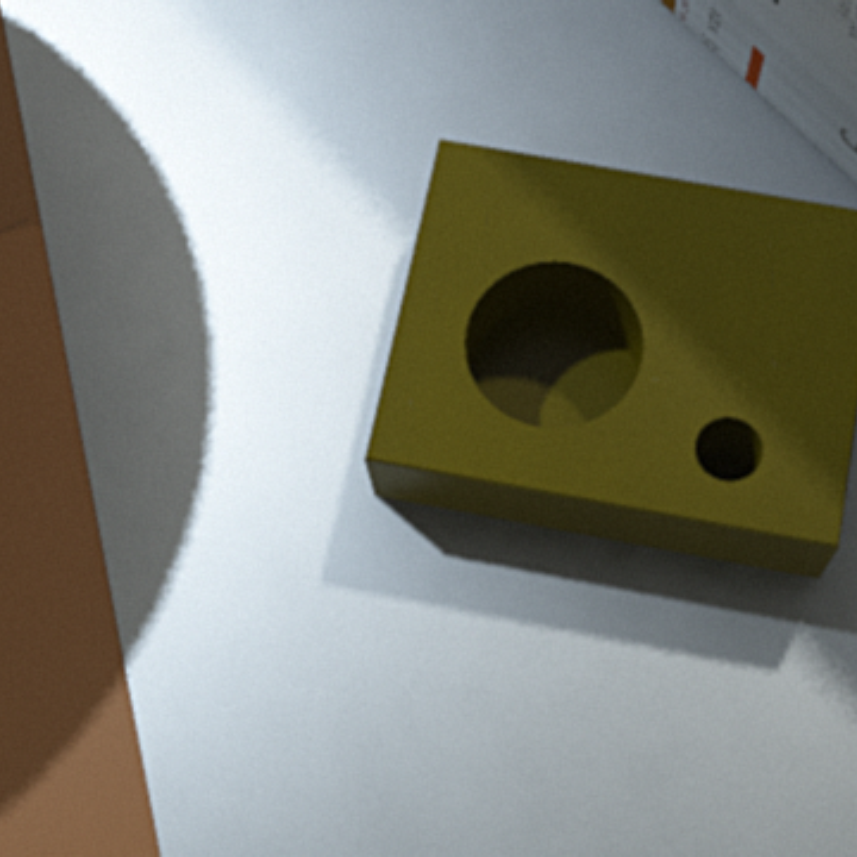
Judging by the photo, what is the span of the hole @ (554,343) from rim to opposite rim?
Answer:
Approximately 3 cm
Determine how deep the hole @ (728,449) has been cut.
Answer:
Approximately 2 cm
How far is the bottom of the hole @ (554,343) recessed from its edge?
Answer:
Approximately 2 cm
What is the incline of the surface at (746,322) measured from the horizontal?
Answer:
Approximately 0°
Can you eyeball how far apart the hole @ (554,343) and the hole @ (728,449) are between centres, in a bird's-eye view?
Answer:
Approximately 4 cm
